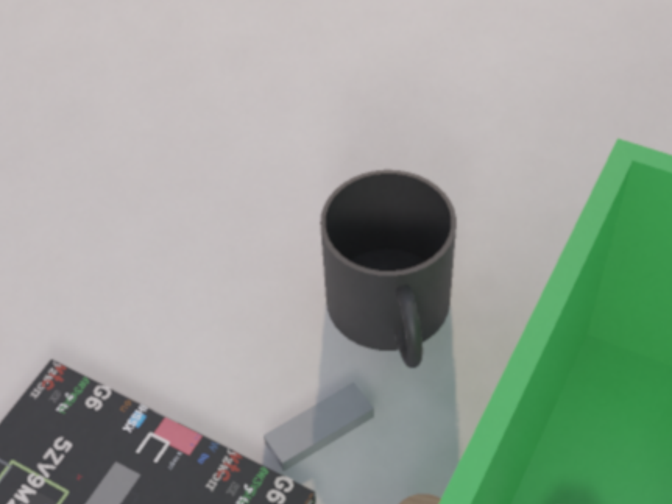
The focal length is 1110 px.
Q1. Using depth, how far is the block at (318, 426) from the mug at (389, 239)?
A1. 14.9 cm.

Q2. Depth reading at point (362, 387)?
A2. 71.1 cm.

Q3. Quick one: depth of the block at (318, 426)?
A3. 68.3 cm.

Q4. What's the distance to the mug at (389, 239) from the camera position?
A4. 76.4 cm.

